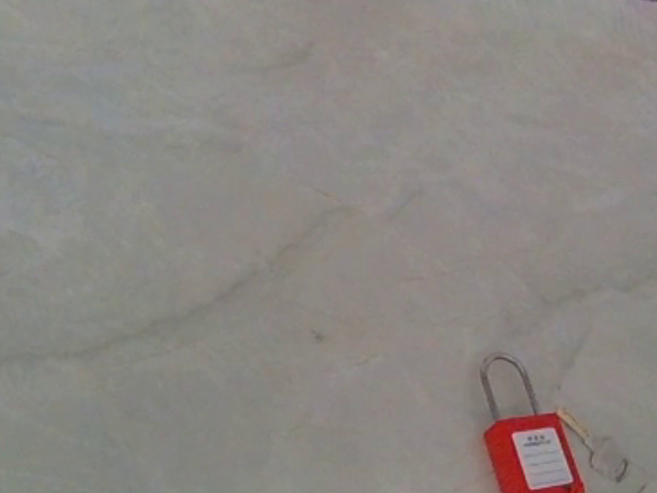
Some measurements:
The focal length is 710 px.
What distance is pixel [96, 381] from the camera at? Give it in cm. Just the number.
33.9
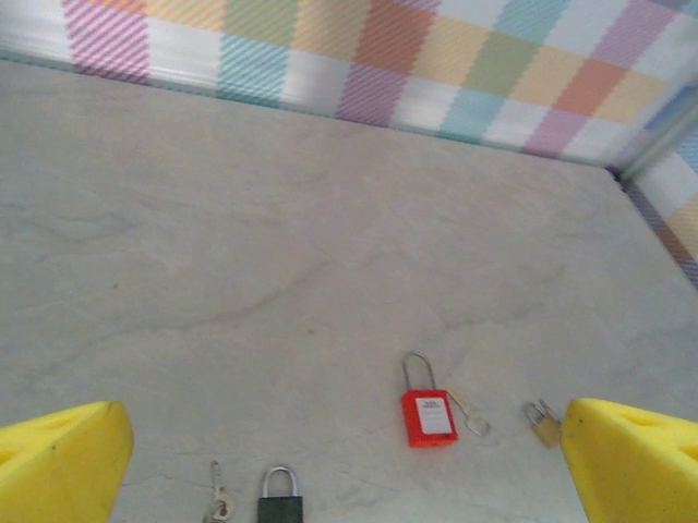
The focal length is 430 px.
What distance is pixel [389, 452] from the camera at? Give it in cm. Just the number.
36.0
